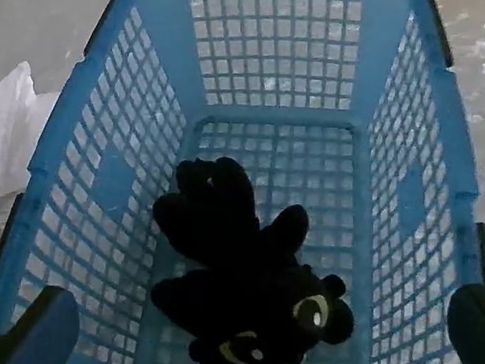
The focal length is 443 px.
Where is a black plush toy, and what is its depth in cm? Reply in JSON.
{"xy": [255, 290], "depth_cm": 20.2}
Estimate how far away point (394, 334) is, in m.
0.200
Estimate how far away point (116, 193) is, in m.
0.222
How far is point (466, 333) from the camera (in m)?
0.091
